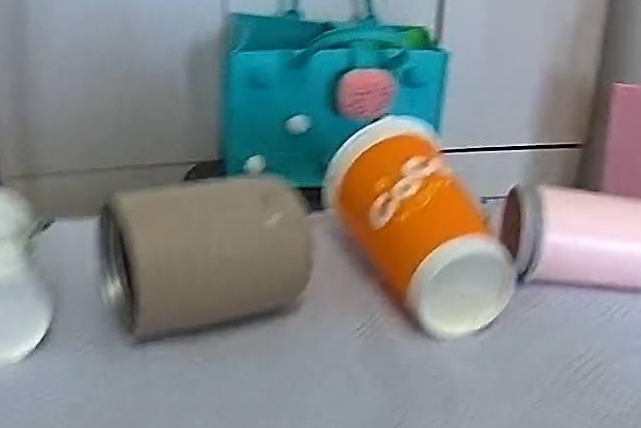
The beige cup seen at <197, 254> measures 76 mm across.
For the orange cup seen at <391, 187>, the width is 71 mm.
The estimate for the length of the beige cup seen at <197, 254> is 121 mm.
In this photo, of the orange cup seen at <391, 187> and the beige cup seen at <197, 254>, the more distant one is the orange cup.
